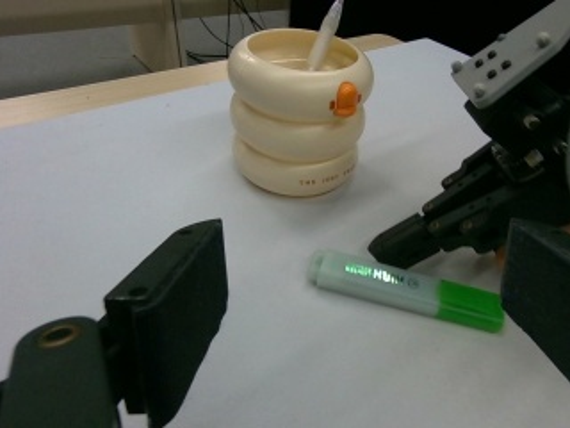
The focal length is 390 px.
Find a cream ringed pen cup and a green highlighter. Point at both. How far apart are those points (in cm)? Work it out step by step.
Cream ringed pen cup: at (301, 111), depth ≈ 24.6 cm
Green highlighter: at (403, 291), depth ≈ 23.4 cm
Gap in the image plane ≈ 12.8 cm
Depth gap = 24.6 - 23.4 = 1.2 cm
Straight-line distance = √(gap in the image plane² + depth gap²) = √(12.8² + 1.2²) = 12.9 cm
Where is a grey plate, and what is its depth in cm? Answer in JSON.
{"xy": [517, 47], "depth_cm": 18.3}
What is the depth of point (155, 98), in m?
0.389
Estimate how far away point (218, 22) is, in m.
2.046
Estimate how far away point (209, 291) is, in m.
0.085
